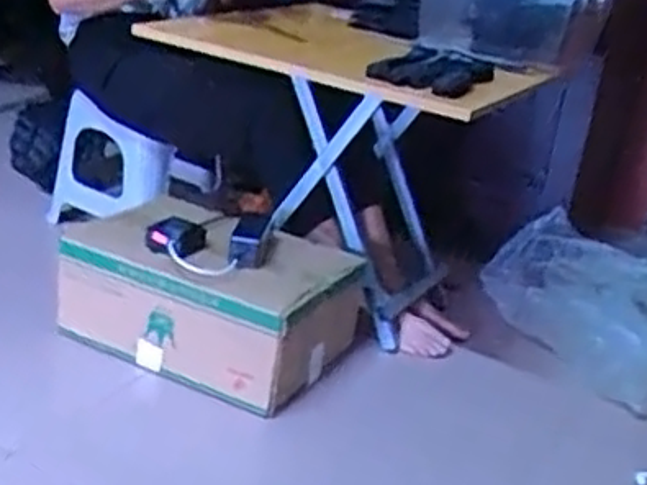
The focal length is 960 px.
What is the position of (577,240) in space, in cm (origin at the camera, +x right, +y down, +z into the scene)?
(51.6, -0.5, 196.0)

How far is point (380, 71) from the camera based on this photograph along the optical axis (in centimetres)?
145.9

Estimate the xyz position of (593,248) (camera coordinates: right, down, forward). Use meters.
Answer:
(0.545, 0.012, 1.947)

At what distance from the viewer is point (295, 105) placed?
60.83 inches

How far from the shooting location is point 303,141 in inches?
63.27

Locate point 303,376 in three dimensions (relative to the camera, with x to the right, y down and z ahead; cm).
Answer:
(-3.2, 21.5, 153.5)

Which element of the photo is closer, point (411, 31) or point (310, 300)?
point (310, 300)

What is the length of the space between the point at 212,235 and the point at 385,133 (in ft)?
1.289

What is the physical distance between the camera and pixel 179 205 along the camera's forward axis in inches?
65.93

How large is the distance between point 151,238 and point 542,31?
30.38 inches

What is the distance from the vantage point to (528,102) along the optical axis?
69.60 inches

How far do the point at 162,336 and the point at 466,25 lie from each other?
79.0 cm

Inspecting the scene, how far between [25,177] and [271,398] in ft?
3.603

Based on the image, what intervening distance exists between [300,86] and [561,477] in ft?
2.278

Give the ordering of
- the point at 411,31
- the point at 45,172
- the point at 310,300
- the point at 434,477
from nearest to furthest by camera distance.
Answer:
the point at 434,477 < the point at 310,300 < the point at 411,31 < the point at 45,172

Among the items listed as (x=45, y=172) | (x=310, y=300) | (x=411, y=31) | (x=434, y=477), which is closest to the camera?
(x=434, y=477)

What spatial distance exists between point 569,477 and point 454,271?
64.5cm

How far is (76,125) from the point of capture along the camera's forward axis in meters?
1.958

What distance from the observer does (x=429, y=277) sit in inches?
70.99

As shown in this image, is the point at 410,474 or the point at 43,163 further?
the point at 43,163

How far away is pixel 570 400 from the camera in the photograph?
157.8 cm

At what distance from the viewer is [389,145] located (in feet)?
5.758
